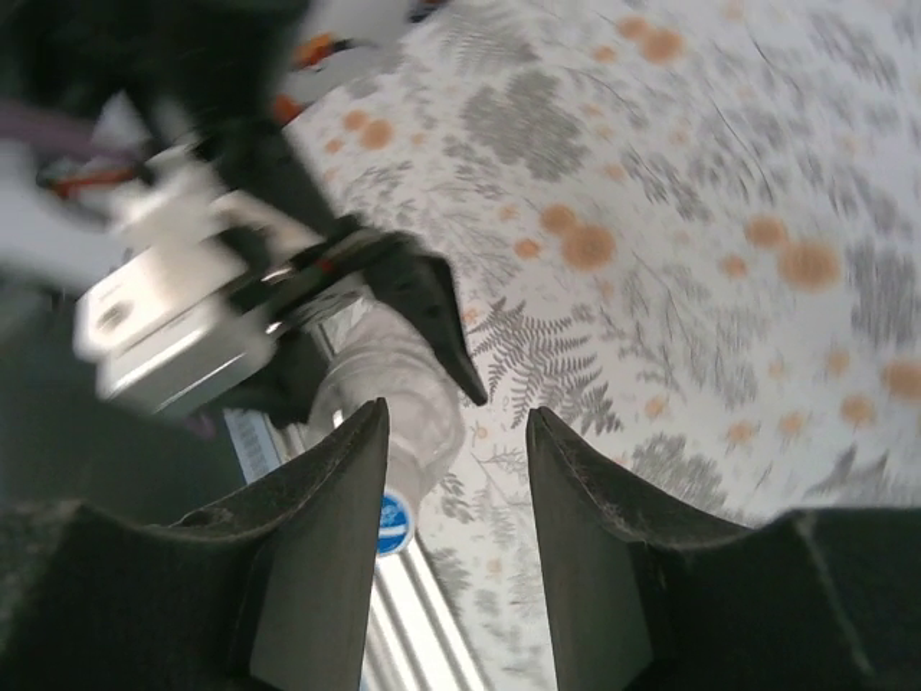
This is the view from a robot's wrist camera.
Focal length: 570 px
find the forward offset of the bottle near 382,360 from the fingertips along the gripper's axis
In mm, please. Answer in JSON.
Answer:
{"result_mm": 76}
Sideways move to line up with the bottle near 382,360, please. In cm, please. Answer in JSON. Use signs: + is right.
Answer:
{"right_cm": -3.5}
